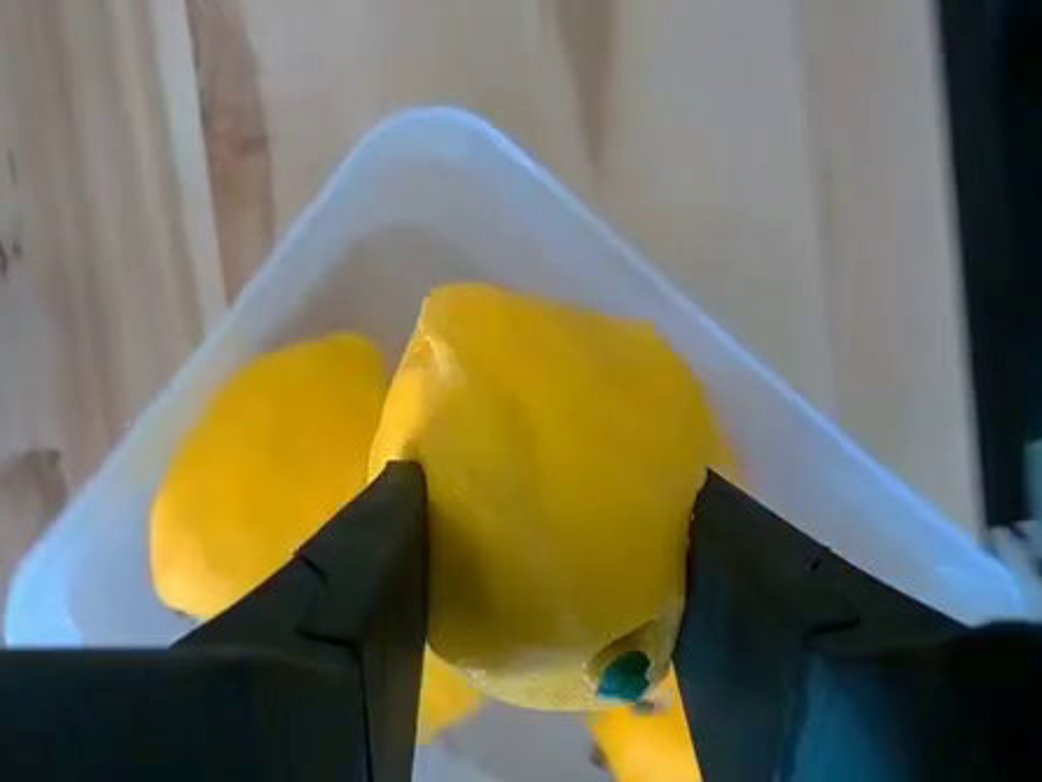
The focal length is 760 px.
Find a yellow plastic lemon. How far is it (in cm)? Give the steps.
Location: (547, 412)
Edge pixels: (482, 689), (590, 312)
Size in the image = √((590 − 482)² + (689 − 312)²) = 392 px
Real size ≈ 5.2 cm
Depth = focal length × real size ÷ size in the image = 760 × 5.2 ÷ 392 = 10.1 cm
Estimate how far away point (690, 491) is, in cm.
9.1
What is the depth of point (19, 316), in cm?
18.1
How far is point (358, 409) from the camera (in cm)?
17.2
